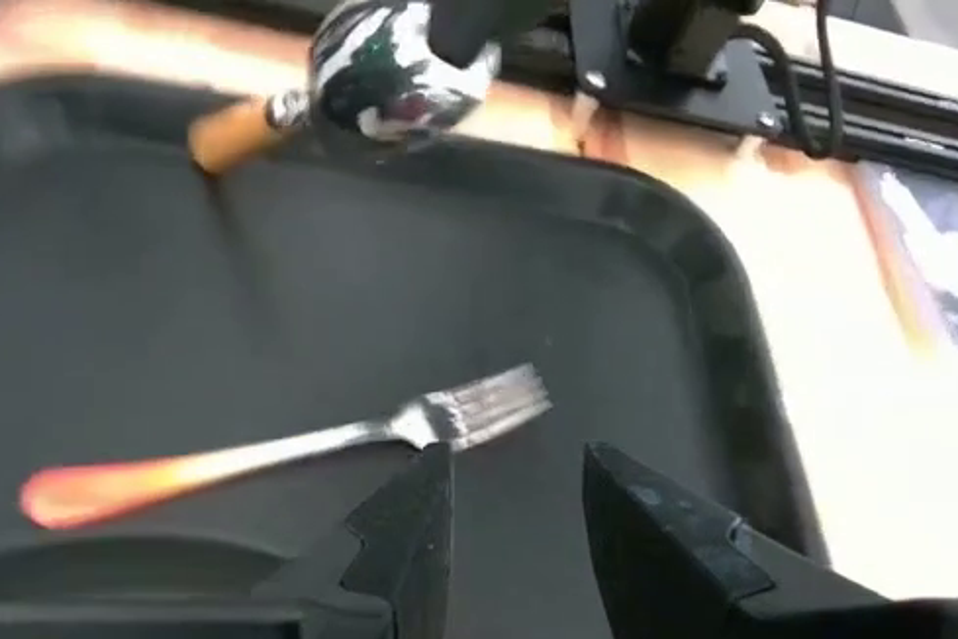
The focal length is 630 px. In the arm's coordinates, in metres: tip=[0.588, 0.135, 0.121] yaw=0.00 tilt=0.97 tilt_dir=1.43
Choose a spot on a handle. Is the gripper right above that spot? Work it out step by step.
Handle: at (75, 496)
Where the gripper would land: (421, 618)
Gap right in the picture ≈ -0.117 m
Gap up in the picture ≈ 0.031 m
Picture right, in the arm's axes = (cos(yaw), sin(yaw)) = (cos(0.00), sin(0.00)) = (1.000, 0.000)
Picture up, in the arm's axes = (-sin(yaw), cos(yaw)) = (0.000, 1.000)
Move = gap right · picture right + gap up · picture up = -0.117 · (1.000, 0.000) + 0.031 · (0.000, 1.000) = (-0.117, 0.031) m
Target = tip + move = (0.588, 0.135) + (-0.117, 0.031) = (0.471, 0.166) m
Length of the move = √((-0.117)² + 0.031²) = 0.121 m
Lined up (within 0.02 m)? 0.121 ≥ 0.02, so no
